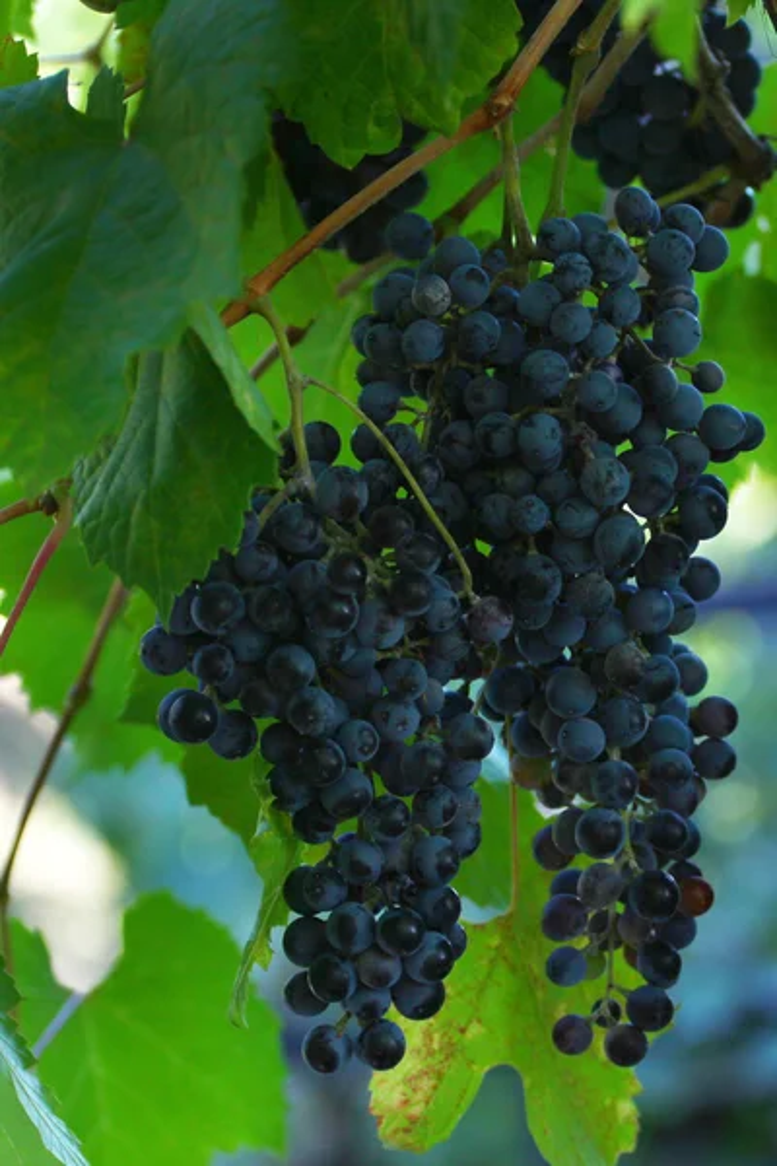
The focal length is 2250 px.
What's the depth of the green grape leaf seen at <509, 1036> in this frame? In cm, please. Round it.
67 cm

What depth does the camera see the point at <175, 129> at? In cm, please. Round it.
51 cm

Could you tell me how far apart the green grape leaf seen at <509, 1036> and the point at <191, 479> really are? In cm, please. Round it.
22 cm

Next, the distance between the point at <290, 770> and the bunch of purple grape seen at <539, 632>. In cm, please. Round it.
7 cm

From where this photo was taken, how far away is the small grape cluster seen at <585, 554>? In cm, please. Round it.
55 cm

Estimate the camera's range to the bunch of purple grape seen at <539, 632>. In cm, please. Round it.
56 cm

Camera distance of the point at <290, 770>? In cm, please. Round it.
54 cm

